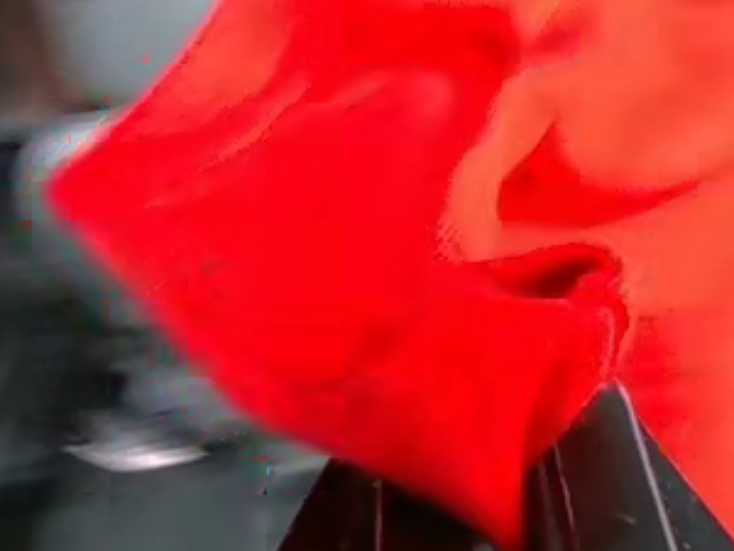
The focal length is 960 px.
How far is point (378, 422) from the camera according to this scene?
0.067 m

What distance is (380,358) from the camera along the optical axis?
0.068 m

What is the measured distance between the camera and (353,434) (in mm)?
67

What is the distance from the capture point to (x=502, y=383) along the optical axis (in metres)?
0.066

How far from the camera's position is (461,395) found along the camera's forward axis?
6.6 cm

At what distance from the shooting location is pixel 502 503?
6.5 centimetres

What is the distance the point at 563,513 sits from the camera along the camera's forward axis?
0.210 feet

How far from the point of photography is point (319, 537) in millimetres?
65
